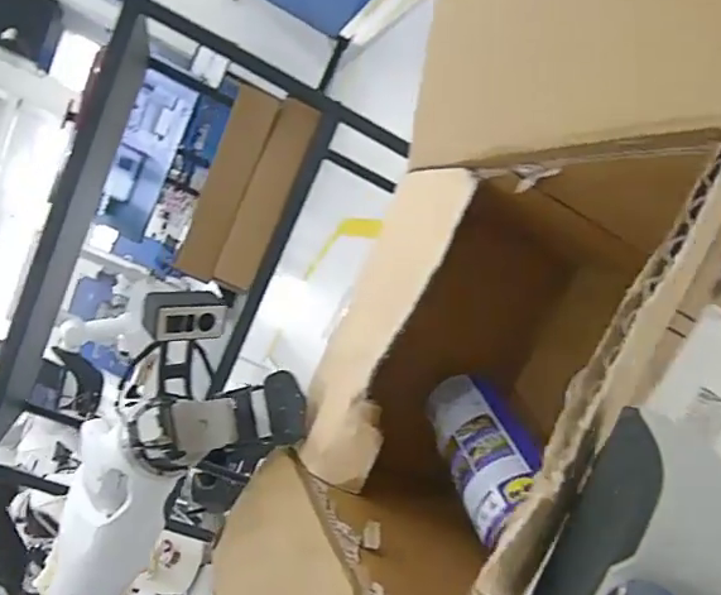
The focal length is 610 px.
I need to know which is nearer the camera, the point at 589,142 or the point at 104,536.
The point at 589,142
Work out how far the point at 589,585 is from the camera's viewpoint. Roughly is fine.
8 cm
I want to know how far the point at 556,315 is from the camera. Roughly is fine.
51 cm
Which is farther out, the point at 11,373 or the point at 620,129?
The point at 11,373
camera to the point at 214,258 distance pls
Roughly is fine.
96 cm
